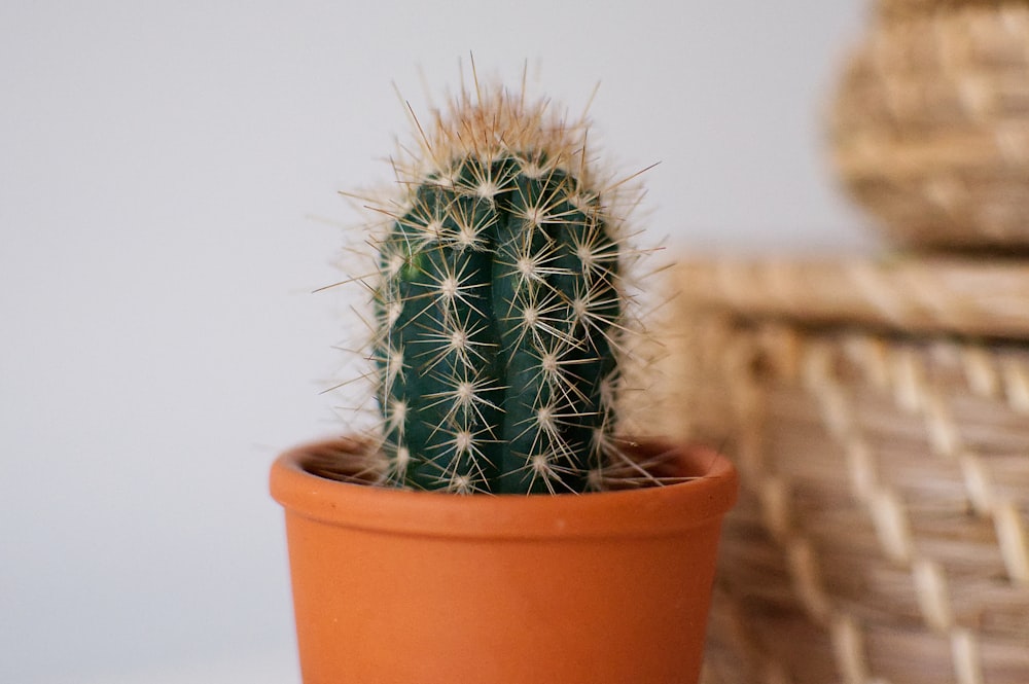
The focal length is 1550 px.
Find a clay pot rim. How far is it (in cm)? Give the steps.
Pixel: (513, 509)
Endpoints: (275, 497), (732, 505)
Size in the image = √((732 − 275)² + (505 − 497)²) = 457 px
Physical size ≈ 8.8 cm
Depth = focal length × physical size ÷ size in the image = 1550 × 8.8 ÷ 457 = 29.8 cm
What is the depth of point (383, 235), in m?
0.327
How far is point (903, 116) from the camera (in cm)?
37.4
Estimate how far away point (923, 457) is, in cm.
35.1
